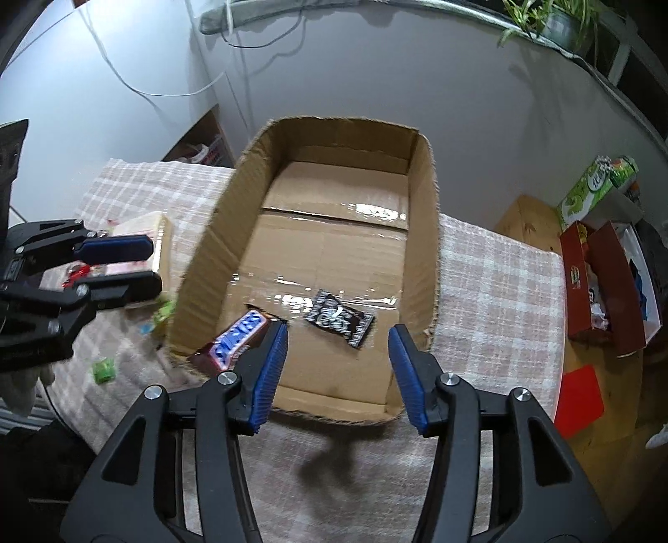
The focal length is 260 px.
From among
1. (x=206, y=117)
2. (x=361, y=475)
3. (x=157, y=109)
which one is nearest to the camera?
(x=361, y=475)

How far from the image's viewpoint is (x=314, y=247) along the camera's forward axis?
0.788ft

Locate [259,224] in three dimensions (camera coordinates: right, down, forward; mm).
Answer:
(-78, -41, 254)

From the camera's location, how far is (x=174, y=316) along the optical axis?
0.513 feet

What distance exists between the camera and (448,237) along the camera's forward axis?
0.802 ft

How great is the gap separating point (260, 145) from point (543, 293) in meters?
0.340

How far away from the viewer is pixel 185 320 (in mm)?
168

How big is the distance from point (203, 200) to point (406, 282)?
252mm

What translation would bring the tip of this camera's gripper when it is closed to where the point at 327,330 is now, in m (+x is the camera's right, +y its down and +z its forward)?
(-0.007, 0.017, 0.075)

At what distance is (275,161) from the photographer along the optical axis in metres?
0.271

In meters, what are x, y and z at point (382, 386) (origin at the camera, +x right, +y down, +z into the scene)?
(0.036, 0.095, 0.181)

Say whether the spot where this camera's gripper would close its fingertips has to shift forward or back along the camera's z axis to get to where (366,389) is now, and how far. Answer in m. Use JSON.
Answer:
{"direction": "forward", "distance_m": 0.052}

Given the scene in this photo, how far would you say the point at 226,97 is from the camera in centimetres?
61.9

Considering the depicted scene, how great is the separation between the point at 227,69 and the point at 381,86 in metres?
0.436

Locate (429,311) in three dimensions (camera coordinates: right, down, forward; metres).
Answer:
(0.059, 0.030, 0.154)

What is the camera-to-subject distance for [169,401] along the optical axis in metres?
0.063

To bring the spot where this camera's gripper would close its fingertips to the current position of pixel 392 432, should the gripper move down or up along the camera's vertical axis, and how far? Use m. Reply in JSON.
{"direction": "down", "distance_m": 0.096}

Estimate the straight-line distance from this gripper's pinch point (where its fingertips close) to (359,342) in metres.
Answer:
0.071

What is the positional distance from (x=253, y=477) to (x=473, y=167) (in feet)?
2.513

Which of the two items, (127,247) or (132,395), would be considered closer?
(127,247)

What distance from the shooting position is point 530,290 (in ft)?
0.702

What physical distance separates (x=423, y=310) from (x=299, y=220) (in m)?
0.151

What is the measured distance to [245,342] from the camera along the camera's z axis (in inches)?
6.41

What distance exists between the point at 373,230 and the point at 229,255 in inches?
5.41

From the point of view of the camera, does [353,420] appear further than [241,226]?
No

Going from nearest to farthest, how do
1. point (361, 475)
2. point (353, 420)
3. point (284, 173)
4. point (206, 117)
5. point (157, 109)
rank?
point (353, 420) < point (361, 475) < point (284, 173) < point (157, 109) < point (206, 117)

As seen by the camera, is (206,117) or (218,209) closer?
(218,209)
